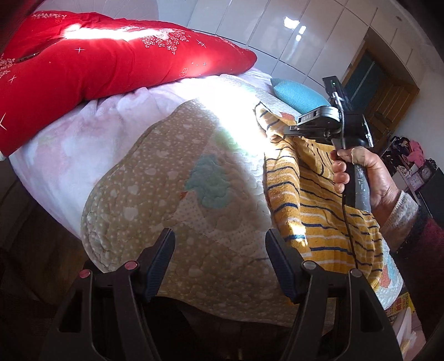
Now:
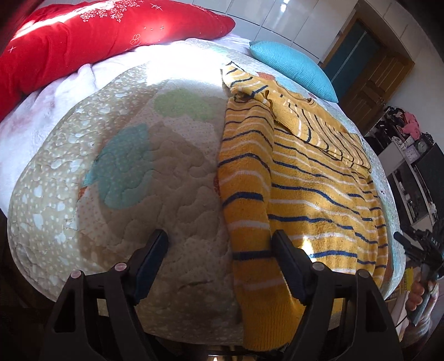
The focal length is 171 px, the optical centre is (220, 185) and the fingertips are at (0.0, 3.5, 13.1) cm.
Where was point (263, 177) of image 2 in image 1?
[296, 197]
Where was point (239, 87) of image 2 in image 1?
[273, 130]
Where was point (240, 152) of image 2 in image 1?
[282, 180]
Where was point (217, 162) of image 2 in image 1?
[266, 187]
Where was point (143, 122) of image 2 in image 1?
[213, 152]
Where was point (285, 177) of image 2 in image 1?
[306, 199]
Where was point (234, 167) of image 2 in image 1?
[280, 189]
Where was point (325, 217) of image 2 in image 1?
[332, 226]
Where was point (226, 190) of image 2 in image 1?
[276, 203]
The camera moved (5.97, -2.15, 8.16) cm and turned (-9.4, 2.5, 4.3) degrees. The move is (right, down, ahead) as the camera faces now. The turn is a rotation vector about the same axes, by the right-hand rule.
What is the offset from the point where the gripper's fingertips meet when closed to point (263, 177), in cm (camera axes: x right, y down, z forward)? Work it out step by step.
In image 1: (296, 197)
Lens distortion: too large to triangulate
Depth by eye: about 14.4 cm
Right of the camera = (x - centre x) * depth / focal length = (263 - 220) * 14.4 / 171 = 3.6 cm
Down from the camera = (y - centre y) * depth / focal length = (177 - 185) * 14.4 / 171 = -0.7 cm
Offset = (right, down, depth) - fingertips = (3.6, -0.7, 14.4) - (0.0, 3.5, 13.1) = (3.6, -4.2, 1.3) cm
Is that point where the fingertips would close? no
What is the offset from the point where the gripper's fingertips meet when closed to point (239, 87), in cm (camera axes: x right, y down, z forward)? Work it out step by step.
In image 1: (273, 130)
Lens distortion: too large to triangulate
Depth by eye: about 25.6 cm
Right of the camera: about 3.2 cm
Down from the camera: about -16.8 cm
Offset = (right, down, depth) - fingertips = (3.2, -16.8, 25.6) - (0.0, 3.5, 13.1) = (3.2, -20.3, 12.5) cm
Is that point where the fingertips would close? no
